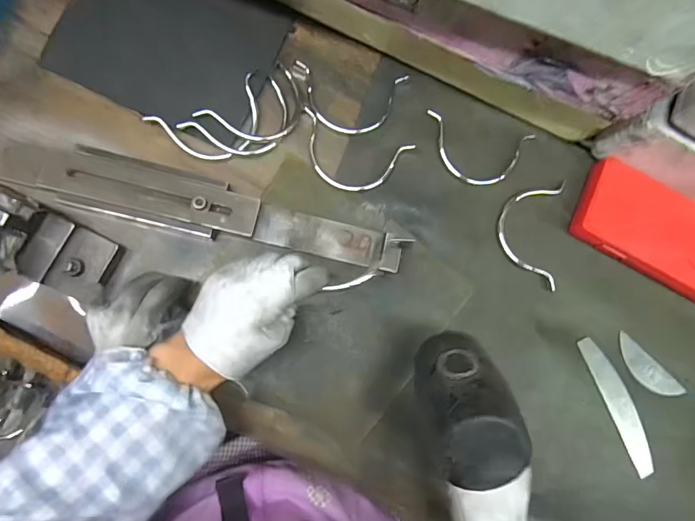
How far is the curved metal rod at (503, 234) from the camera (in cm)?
46.6
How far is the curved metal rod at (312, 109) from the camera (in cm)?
46.1
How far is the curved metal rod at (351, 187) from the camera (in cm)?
45.1
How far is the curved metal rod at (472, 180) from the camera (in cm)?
46.8
